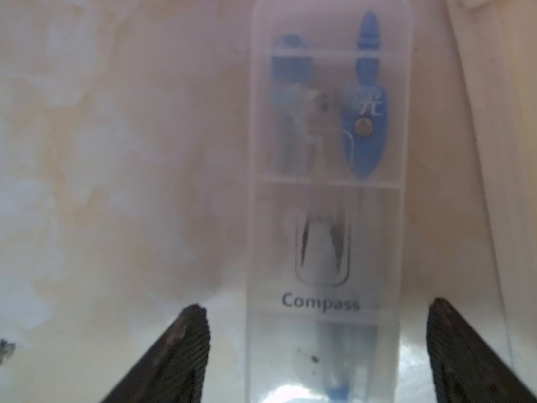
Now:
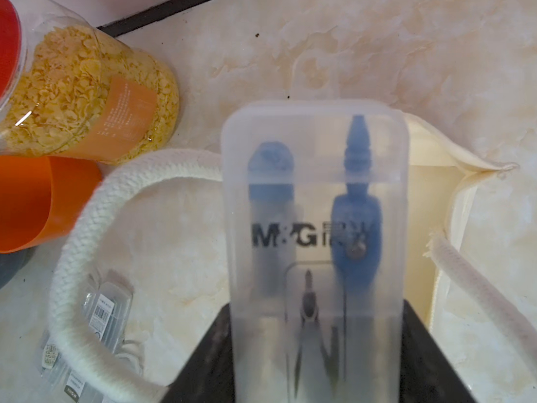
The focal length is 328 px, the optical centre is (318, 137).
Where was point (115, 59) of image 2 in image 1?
out of view
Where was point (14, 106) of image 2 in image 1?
out of view
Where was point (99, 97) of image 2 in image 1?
out of view
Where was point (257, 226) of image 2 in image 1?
moved
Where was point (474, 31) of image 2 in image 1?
out of view
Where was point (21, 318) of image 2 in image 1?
out of view
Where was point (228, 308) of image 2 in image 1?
moved
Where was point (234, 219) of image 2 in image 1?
moved
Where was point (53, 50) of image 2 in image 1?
out of view
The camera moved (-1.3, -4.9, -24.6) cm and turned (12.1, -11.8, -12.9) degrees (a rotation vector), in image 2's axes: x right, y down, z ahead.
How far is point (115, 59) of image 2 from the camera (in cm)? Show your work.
In image 1: out of view, so can't triangulate
Depth by eye ≈ 33.5 cm
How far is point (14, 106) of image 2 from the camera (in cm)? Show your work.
In image 1: out of view, so can't triangulate
Depth by eye ≈ 26.5 cm
